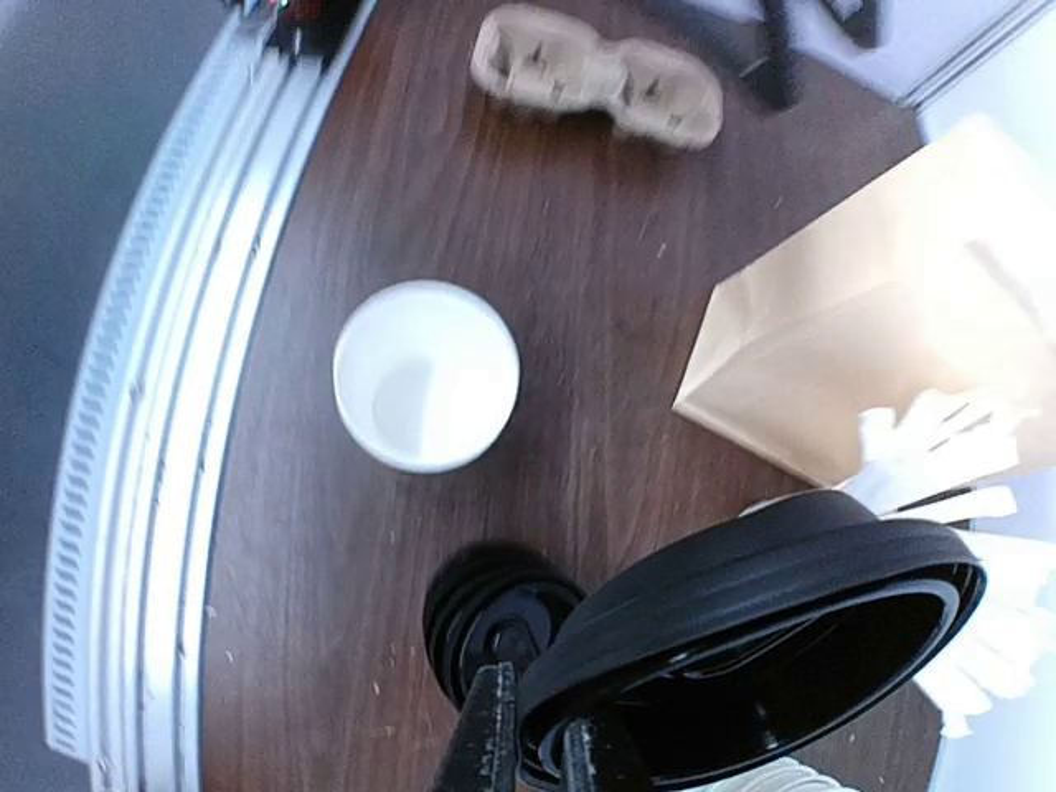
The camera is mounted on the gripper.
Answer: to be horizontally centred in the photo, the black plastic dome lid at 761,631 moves left.
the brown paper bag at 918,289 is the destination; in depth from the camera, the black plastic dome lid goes farther
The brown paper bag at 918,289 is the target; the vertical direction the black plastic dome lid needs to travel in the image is up.
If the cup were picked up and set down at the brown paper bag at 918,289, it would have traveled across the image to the right.
